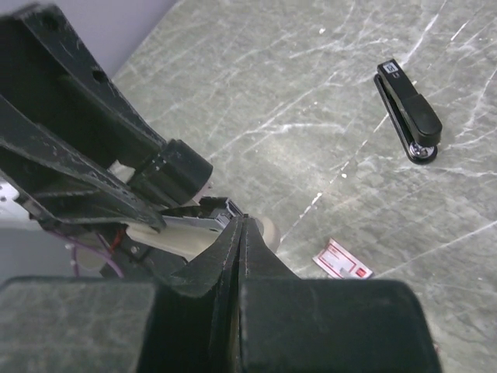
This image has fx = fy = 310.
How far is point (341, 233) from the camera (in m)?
0.42
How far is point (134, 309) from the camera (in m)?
0.03
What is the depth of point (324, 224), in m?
0.43
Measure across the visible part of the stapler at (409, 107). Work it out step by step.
Physical size ≈ 14.9 cm
Opposite edges: (389, 61), (433, 159)
Size in pixels = √((433 - 389)² + (159 - 61)²) = 107 px
